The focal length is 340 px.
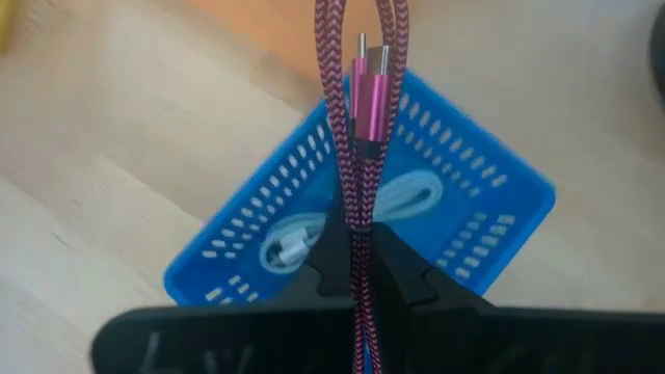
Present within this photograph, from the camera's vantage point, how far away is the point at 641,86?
0.703 feet

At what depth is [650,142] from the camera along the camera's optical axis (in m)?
0.209

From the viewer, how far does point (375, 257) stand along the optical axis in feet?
0.273

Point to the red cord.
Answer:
[362,114]

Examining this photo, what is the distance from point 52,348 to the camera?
20.2cm

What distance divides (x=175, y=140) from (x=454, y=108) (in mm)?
170

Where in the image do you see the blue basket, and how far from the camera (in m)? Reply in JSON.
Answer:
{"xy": [458, 197], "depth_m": 0.202}

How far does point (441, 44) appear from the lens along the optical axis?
22.2 centimetres

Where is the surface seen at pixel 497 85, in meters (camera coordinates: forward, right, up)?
(0.217, 0.108, 0.065)

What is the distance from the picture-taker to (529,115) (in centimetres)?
21.4

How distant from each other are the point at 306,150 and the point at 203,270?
0.080m

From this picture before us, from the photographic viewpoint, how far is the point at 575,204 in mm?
205

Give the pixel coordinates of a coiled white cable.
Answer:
[389,202]

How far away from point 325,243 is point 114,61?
22.6cm

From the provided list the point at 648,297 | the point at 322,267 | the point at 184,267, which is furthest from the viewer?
the point at 648,297

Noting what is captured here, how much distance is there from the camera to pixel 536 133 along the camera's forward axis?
0.696ft

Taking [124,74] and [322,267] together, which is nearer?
[322,267]

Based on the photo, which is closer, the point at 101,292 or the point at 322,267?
the point at 322,267

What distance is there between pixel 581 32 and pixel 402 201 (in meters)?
0.167

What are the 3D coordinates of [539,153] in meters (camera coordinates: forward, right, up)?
(0.210, 0.131, 0.021)
